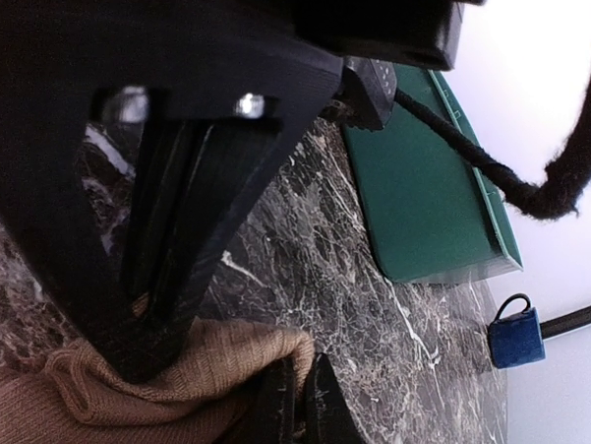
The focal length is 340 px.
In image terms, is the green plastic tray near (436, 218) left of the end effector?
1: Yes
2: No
2
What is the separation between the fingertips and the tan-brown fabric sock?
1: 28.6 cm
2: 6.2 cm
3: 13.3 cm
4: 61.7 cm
2
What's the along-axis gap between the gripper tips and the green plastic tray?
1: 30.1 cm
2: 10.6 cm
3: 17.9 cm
2
